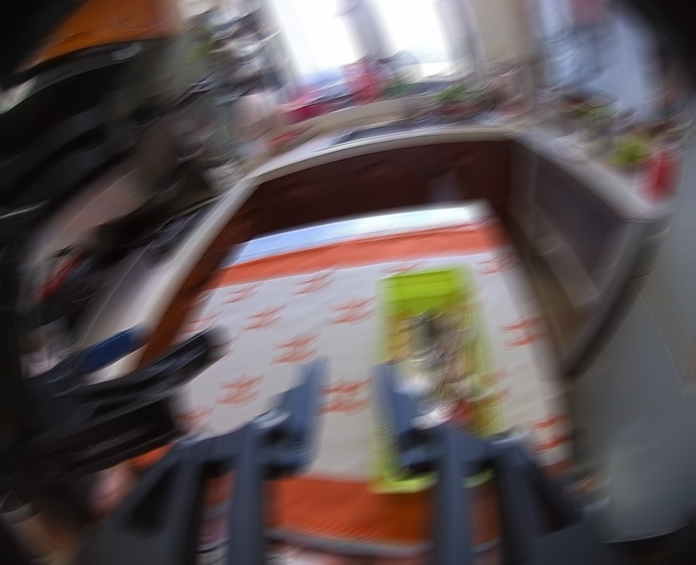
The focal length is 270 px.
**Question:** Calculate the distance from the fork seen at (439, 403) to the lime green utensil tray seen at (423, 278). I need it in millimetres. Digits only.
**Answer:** 196

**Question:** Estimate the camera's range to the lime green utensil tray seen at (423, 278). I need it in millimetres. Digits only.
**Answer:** 398

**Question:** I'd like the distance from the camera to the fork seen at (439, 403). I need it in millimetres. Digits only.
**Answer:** 273

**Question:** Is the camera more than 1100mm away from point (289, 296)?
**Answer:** no

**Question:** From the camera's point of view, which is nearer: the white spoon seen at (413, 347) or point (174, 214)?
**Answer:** white spoon seen at (413, 347)

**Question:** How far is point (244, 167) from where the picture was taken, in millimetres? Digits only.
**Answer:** 1088

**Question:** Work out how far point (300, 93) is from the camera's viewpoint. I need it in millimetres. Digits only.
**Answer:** 1228

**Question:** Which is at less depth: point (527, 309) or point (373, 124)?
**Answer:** point (527, 309)

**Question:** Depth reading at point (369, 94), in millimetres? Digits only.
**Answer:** 1131

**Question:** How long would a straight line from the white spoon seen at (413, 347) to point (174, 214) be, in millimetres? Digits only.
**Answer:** 1028

